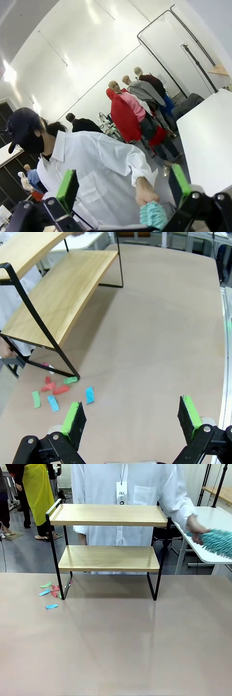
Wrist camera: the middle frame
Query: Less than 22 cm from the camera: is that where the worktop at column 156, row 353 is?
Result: No
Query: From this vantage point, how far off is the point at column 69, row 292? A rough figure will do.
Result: 44 cm from the camera.
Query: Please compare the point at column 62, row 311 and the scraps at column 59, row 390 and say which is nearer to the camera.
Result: Going with the point at column 62, row 311.
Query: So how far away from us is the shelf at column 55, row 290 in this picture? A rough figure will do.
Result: The depth is 45 cm.
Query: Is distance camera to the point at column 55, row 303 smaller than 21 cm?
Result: No
